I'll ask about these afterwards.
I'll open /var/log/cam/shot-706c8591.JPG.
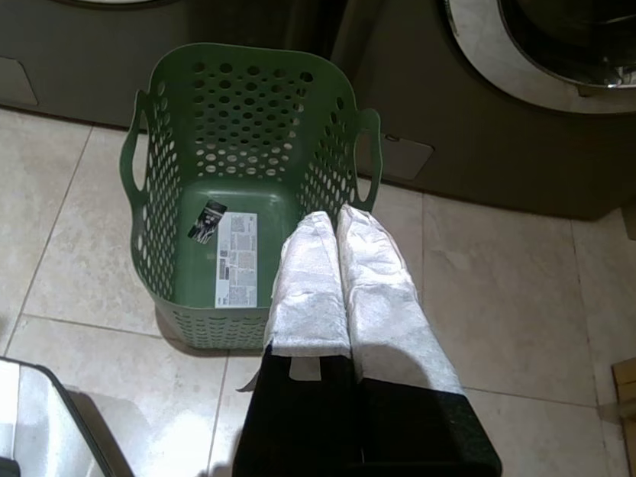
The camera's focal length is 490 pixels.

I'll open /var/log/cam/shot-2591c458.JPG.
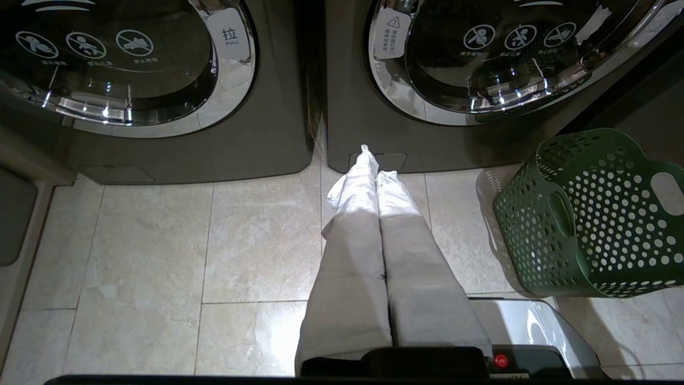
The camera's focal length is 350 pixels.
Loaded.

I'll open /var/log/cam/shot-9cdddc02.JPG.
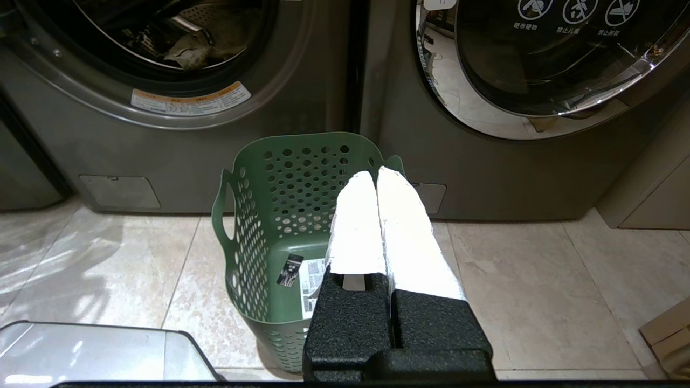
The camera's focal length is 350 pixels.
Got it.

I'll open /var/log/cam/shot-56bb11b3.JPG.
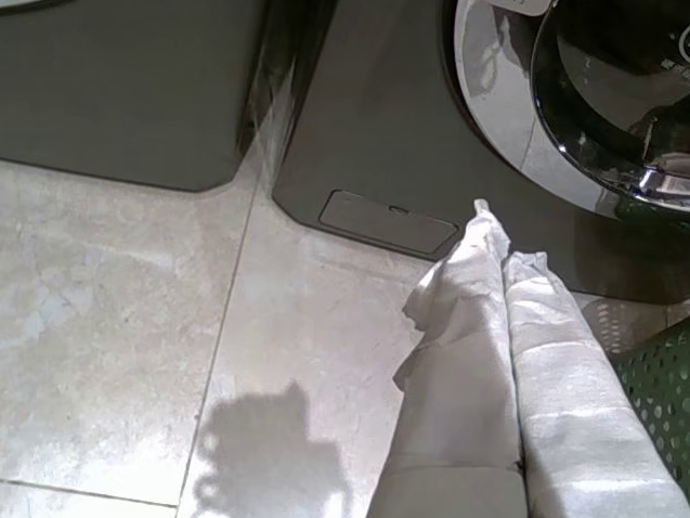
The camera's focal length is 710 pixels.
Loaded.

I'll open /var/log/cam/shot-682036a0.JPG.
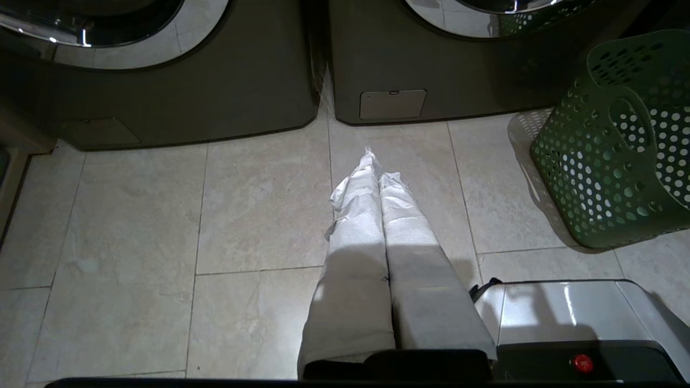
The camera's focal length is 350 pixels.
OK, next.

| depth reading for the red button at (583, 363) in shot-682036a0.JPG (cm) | 52.1 |
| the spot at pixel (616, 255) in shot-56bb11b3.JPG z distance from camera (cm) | 91.4 |
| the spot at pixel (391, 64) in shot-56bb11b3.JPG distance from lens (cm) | 63.2 |
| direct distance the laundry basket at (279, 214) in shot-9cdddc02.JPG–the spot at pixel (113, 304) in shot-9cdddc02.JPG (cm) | 41.1 |
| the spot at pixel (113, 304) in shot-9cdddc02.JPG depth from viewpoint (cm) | 75.9 |
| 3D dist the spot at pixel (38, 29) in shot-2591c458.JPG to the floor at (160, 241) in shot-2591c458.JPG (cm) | 64.4 |
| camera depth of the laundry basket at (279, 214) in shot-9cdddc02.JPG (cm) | 81.9 |
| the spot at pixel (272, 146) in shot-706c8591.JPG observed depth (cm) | 86.1 |
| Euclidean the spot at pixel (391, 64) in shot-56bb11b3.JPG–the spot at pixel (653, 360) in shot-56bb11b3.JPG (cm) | 51.0 |
